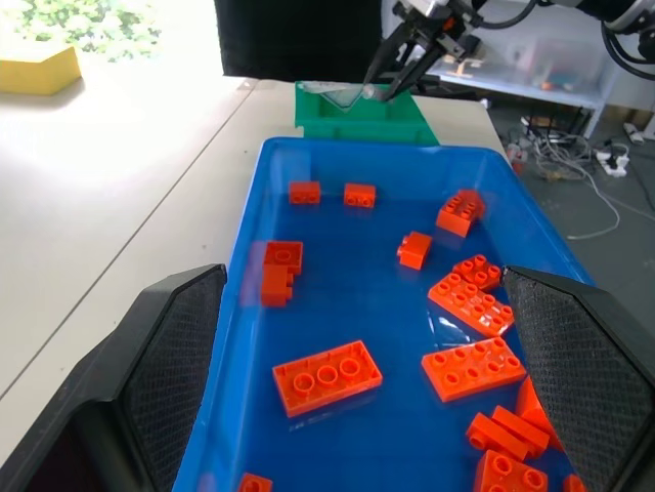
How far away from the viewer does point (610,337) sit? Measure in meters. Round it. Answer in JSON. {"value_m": 0.06}
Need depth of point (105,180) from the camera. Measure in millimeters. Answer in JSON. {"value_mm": 441}
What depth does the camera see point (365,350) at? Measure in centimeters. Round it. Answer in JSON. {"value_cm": 24}
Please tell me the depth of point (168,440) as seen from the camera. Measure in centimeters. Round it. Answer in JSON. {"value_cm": 7}
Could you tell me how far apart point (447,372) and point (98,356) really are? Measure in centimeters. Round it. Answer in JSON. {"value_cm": 22}
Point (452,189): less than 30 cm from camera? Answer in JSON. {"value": false}
